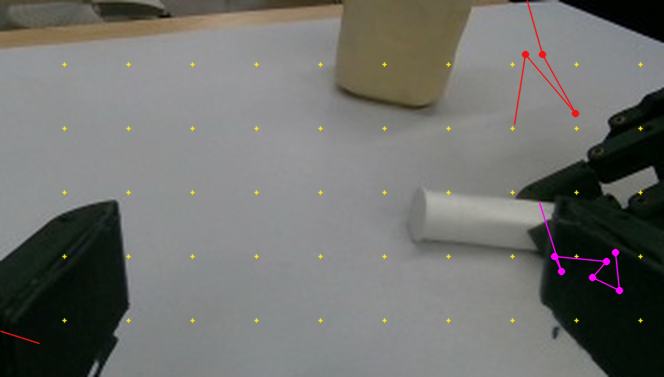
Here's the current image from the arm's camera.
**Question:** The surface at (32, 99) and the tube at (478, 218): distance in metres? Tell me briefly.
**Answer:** Looks like 0.287m.

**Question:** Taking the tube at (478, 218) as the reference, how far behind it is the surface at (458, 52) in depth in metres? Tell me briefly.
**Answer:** By about 0.230m.

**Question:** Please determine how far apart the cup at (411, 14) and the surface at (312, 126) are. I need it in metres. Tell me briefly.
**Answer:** Estimated: 0.096m.

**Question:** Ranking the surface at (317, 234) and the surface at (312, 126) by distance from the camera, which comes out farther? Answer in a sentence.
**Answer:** The more distant is the surface at (312, 126).

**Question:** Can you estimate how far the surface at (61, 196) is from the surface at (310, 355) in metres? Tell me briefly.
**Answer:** ~0.153m

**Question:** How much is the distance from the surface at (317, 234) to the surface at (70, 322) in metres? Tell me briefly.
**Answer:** Somewhere around 0.180m.

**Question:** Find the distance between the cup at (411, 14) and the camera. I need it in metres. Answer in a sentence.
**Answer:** I'd estimate 0.322m.

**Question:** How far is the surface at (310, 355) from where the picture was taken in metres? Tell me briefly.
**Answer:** Depth: 0.191m.

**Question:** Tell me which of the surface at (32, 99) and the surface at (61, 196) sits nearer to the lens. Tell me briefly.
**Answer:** Going with the surface at (61, 196).

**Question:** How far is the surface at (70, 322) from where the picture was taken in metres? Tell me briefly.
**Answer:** 0.070m from the camera.

